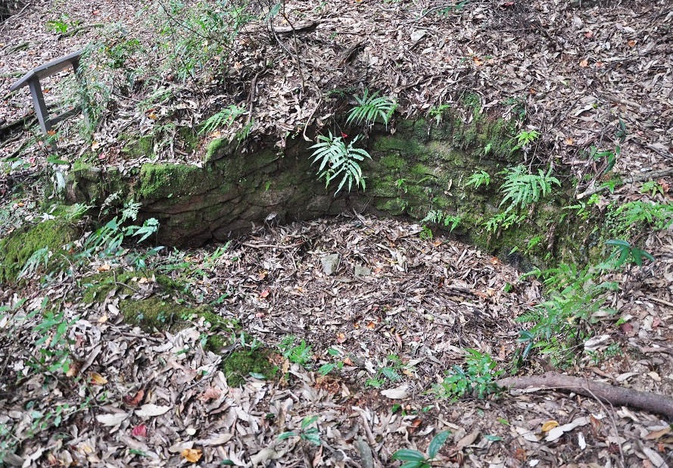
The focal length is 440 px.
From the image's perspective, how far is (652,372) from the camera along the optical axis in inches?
113

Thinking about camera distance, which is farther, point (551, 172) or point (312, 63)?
point (312, 63)

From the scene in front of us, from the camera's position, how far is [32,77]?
4645 mm

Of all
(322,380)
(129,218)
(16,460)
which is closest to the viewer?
(16,460)

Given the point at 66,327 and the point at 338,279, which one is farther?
the point at 338,279

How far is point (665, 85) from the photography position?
4590 millimetres

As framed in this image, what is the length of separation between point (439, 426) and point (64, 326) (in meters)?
2.52

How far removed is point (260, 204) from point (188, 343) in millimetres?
2248

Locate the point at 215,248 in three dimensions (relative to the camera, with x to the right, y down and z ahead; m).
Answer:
(-1.40, 0.16, 5.11)

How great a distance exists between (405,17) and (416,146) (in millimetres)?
1822

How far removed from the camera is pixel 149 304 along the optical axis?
3500 millimetres

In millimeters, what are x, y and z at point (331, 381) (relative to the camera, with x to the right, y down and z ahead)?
(-40, 1110, 3320)

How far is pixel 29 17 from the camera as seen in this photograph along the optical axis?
27.6 ft

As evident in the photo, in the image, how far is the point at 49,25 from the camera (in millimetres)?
7898

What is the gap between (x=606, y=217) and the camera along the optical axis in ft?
13.0

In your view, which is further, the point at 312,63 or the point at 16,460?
the point at 312,63

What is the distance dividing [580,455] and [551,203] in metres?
2.65

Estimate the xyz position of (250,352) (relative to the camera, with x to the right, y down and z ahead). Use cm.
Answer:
(-65, 89, 330)

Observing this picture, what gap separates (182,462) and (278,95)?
12.7 ft

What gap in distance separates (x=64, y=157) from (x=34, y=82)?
823 mm

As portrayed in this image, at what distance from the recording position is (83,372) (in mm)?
2994

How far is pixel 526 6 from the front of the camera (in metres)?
5.46

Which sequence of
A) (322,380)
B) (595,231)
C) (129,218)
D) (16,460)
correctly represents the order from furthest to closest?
(129,218), (595,231), (322,380), (16,460)
